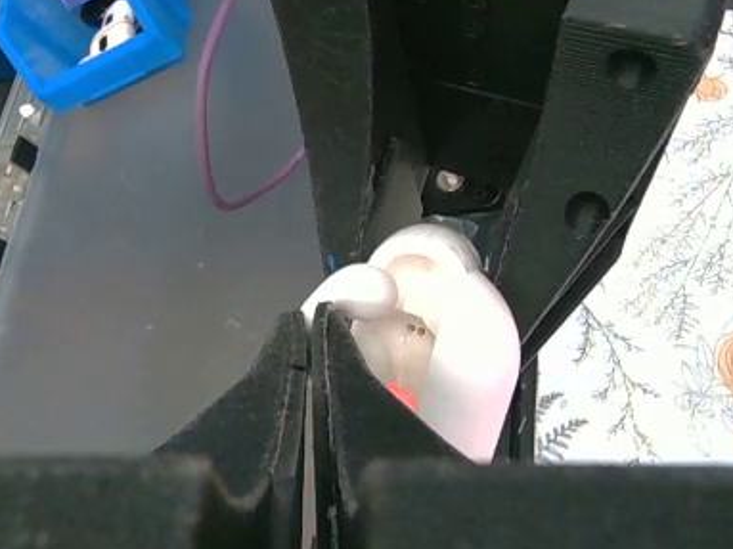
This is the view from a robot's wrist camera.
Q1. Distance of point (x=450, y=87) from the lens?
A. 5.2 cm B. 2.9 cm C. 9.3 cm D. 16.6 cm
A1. D.

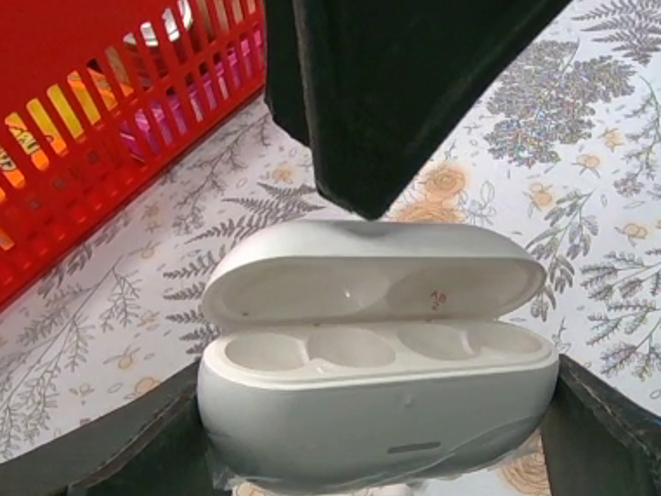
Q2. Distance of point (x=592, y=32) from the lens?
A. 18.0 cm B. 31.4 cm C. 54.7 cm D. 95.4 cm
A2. C.

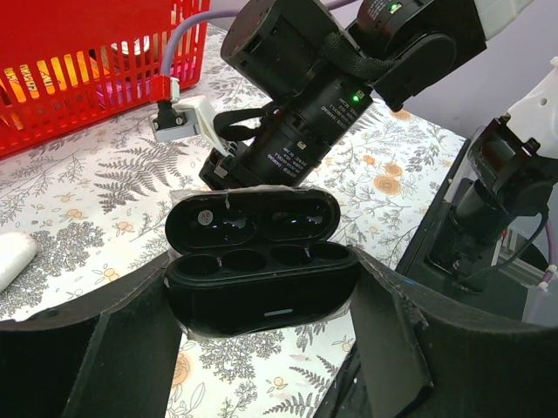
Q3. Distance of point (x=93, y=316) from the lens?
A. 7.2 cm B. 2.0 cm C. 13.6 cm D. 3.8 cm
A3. A.

